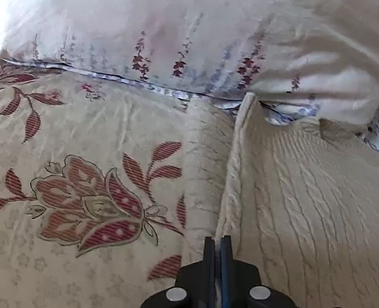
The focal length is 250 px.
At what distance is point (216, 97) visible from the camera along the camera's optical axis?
0.267 meters

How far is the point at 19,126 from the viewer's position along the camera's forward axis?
18.1 cm

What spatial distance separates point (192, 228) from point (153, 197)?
40 mm

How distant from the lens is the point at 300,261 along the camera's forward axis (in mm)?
138

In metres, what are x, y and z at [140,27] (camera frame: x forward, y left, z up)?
(0.200, 0.045, 0.112)

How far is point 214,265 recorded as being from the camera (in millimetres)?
97

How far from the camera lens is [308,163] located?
0.221m

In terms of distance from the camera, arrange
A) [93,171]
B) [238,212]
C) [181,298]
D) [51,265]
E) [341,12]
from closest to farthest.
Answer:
[181,298] < [51,265] < [238,212] < [93,171] < [341,12]

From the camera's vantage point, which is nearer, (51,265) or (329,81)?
(51,265)

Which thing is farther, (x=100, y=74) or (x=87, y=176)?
(x=100, y=74)

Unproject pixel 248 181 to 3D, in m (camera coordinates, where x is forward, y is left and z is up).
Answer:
(0.173, -0.041, -0.019)

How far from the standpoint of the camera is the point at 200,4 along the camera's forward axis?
190 mm

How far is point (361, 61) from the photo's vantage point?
23.9 cm

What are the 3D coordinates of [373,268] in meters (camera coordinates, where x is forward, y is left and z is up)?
(0.149, -0.148, -0.090)

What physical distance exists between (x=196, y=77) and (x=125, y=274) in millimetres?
188

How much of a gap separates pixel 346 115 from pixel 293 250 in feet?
0.690

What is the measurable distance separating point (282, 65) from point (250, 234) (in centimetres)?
17.3

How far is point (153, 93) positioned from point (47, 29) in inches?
5.39

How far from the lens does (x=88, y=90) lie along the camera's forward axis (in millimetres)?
241

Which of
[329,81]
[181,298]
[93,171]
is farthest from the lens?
[329,81]

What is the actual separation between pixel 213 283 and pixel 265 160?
0.137 meters

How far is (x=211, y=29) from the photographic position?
20.5 cm
